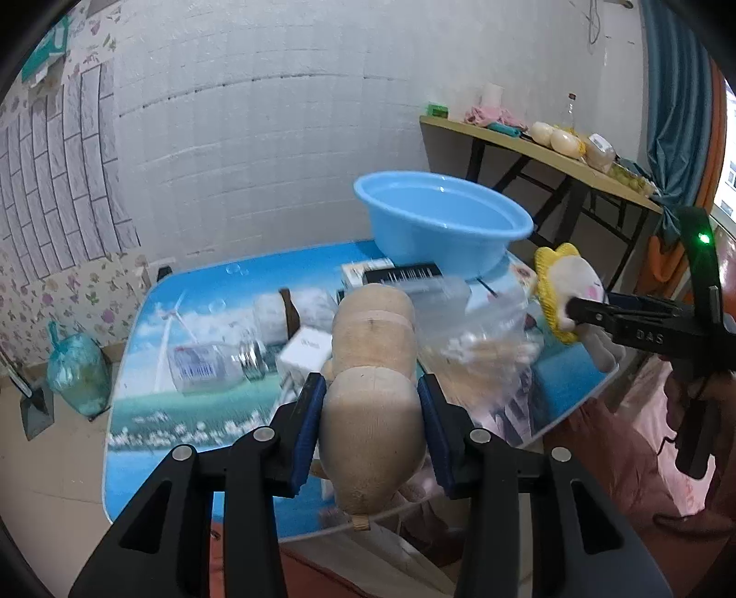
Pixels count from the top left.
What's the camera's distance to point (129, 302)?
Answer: Point (129, 302) has a depth from the camera of 70.6cm.
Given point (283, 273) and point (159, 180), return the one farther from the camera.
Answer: Checking point (283, 273) against point (159, 180), the farther from the camera turns out to be point (159, 180).
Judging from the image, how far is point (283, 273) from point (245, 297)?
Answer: The segment joining point (283, 273) and point (245, 297) has a length of 6.3cm.
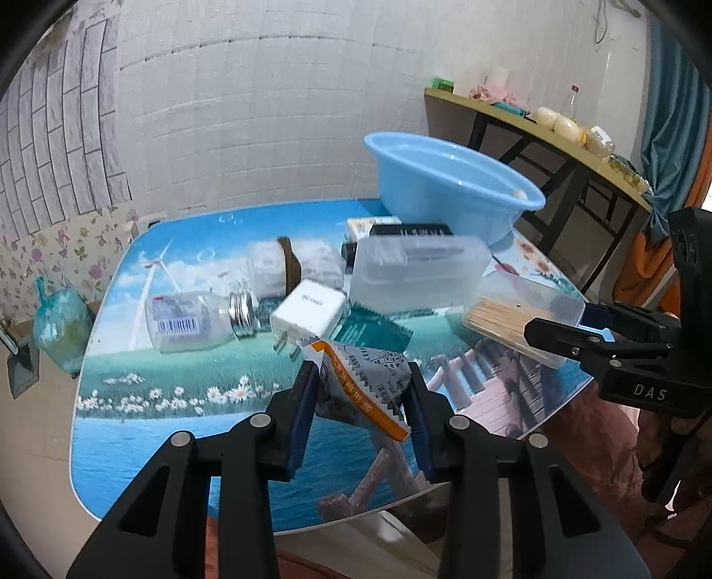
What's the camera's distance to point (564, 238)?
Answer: Point (564, 238) has a depth from the camera of 128.1cm.
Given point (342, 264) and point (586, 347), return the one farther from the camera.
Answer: Checking point (342, 264) against point (586, 347), the farther from the camera turns out to be point (342, 264).
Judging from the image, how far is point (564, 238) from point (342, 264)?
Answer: The segment joining point (564, 238) and point (342, 264) has a length of 167.1cm.
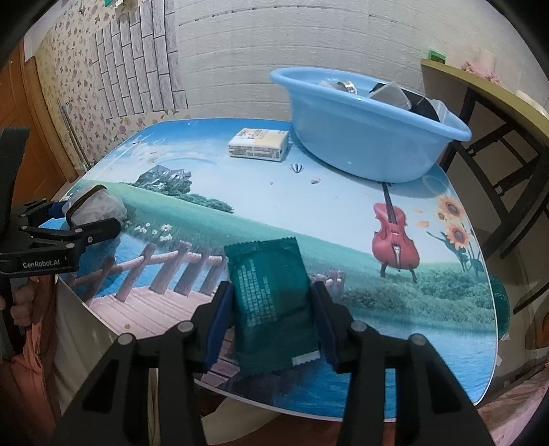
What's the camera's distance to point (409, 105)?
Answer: Point (409, 105) has a depth from the camera of 14.3cm.
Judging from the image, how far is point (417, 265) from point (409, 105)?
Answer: The segment joining point (417, 265) and point (409, 105) has a length of 14.8cm.
